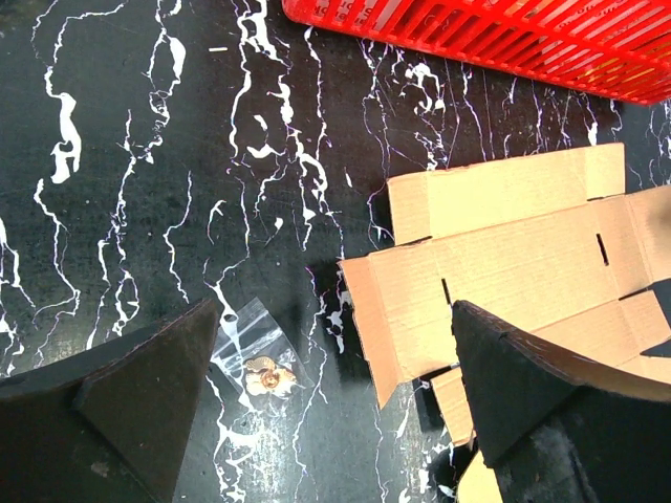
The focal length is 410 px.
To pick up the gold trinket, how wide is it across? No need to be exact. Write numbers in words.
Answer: twenty-one millimetres
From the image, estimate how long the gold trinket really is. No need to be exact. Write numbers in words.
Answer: thirty millimetres
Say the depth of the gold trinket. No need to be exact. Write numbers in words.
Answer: two hundred thirty-nine millimetres
